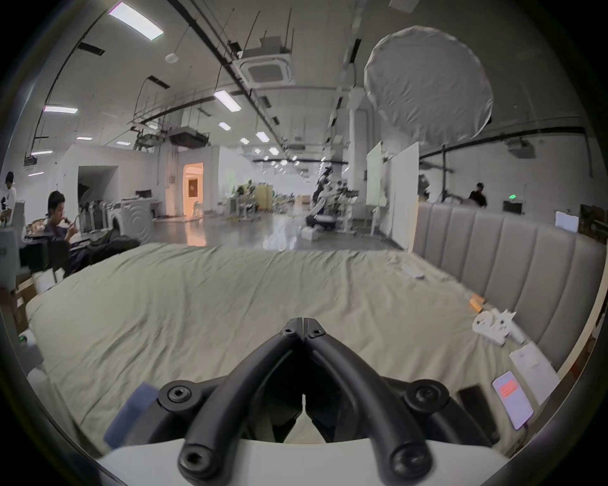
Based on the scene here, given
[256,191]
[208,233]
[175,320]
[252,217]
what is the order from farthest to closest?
1. [256,191]
2. [252,217]
3. [208,233]
4. [175,320]

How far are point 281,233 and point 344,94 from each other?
5533mm

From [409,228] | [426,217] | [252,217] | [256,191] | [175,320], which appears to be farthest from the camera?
[256,191]

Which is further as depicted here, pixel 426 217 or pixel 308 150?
pixel 308 150

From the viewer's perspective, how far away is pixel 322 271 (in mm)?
785

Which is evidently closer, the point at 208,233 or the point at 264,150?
the point at 208,233

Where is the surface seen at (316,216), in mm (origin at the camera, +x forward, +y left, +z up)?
(4137, -276, 628)

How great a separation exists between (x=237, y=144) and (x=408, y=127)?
803.4 centimetres

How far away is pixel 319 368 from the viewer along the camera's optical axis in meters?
0.072

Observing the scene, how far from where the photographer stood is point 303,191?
725.2 cm

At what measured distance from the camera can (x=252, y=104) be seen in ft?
13.243

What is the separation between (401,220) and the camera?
290.0cm

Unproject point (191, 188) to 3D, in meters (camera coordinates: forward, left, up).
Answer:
(6.522, 4.847, 2.358)

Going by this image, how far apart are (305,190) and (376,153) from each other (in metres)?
3.923

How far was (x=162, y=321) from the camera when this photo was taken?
363mm

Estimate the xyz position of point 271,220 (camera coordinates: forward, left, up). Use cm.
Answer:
(569.4, 106.4, 73.8)

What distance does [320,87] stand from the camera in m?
4.810

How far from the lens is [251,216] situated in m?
5.894

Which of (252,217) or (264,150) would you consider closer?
(252,217)

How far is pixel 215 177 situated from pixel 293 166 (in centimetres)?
327.7

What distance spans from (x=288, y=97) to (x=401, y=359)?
7.814 m

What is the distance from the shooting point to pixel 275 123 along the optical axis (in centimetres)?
667.9

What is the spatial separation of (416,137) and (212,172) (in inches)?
288.59
